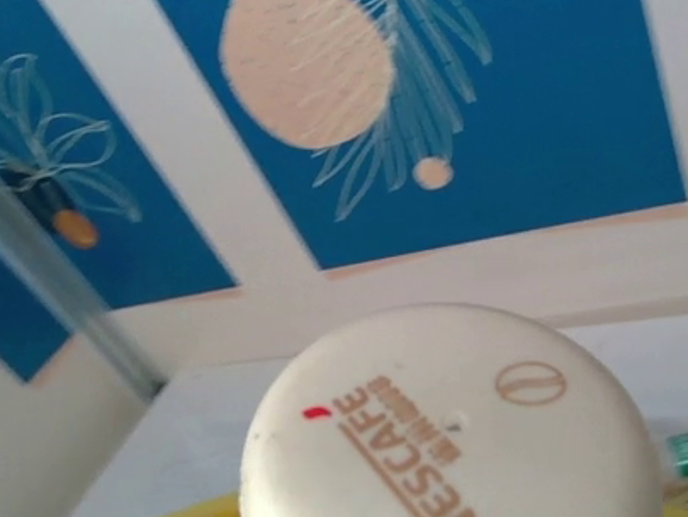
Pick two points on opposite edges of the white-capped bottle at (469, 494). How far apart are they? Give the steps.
Actual size ≈ 3.8 cm
Edges: (242, 494), (659, 494)
Size in the image = 659 − 242 = 417 px
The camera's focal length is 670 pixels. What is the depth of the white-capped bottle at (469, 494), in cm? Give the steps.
Depth = focal length × actual size / size in the image = 670 × 3.8 / 417 = 6.1 cm
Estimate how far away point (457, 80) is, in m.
0.591
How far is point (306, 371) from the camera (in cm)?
7.1
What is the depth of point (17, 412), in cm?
85.1
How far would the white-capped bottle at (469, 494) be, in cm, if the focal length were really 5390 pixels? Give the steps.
Depth = focal length × actual size / size in the image = 5390 × 3.8 / 417 = 49.1 cm
